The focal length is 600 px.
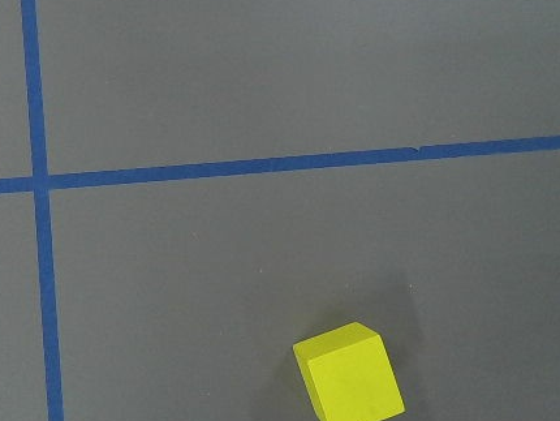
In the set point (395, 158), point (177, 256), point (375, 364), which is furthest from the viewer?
point (395, 158)

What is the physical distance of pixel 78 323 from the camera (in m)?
0.404

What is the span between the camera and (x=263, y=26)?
429 mm

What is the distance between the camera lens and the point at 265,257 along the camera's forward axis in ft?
1.401

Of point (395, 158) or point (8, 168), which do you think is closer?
point (8, 168)

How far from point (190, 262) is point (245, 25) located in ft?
0.567

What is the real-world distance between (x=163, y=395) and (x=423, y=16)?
0.329 metres

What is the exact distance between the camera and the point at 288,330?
1.409 ft

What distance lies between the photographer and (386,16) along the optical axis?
0.445m

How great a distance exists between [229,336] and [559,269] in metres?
0.247

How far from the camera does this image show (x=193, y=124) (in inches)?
16.51

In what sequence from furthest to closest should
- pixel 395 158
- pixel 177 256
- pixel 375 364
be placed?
pixel 395 158
pixel 177 256
pixel 375 364

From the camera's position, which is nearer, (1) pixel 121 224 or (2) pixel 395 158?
(1) pixel 121 224

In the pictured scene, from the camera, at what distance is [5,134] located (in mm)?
397

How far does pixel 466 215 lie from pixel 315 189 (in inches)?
4.45

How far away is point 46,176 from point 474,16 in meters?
0.332

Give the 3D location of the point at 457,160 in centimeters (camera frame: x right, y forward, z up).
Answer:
(12.9, 45.2, 3.6)

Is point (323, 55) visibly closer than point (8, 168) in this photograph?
No

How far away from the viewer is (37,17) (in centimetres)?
40.1

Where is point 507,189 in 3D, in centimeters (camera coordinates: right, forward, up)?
(16.6, 45.9, 1.6)

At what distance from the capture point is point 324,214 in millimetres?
435

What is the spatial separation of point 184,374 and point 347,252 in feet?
0.465

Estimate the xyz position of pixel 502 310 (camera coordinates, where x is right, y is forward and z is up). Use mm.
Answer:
(160, 457, -72)
